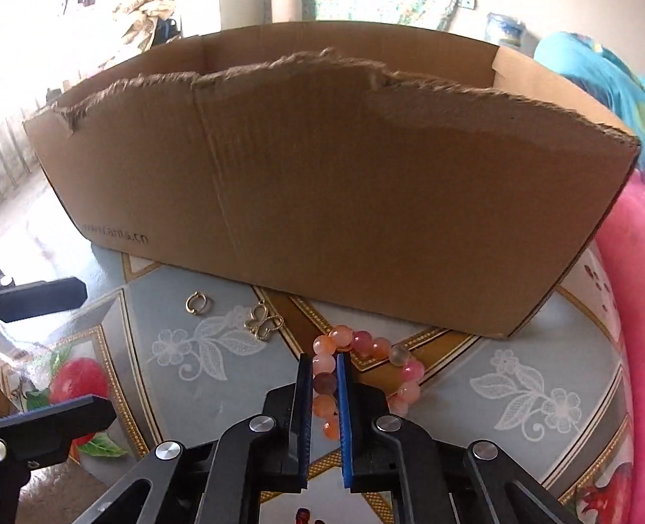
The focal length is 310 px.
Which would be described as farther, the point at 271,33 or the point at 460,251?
the point at 271,33

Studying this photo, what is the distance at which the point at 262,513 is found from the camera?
88mm

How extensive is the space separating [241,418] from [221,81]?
12.4 cm

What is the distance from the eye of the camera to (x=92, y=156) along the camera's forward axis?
105 mm

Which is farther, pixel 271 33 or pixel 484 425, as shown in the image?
pixel 271 33

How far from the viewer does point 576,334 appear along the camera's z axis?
0.395 ft

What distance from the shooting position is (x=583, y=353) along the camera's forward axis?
112mm

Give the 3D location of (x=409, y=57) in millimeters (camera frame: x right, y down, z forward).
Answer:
(73, -180, 218)

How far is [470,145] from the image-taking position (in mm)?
69

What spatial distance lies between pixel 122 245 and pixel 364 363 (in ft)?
0.508

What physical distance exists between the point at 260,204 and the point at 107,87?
8.54 inches

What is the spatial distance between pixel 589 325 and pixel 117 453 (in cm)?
25.2

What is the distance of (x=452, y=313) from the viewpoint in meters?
0.123

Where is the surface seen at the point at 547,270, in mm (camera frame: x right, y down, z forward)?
(80, 1, 89)

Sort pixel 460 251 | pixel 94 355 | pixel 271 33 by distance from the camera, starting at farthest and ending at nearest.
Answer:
1. pixel 271 33
2. pixel 94 355
3. pixel 460 251

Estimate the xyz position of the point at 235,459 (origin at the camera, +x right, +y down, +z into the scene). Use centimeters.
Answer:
(-2.1, 4.6, 6.0)

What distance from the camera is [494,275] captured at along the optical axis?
0.100 meters

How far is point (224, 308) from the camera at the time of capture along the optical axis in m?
0.153

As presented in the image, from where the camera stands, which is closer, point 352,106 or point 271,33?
point 352,106

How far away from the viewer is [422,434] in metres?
0.066

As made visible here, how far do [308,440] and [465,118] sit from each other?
0.302 feet

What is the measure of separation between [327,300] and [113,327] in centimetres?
12.3

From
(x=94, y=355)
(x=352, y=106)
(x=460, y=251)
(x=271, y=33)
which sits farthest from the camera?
(x=271, y=33)
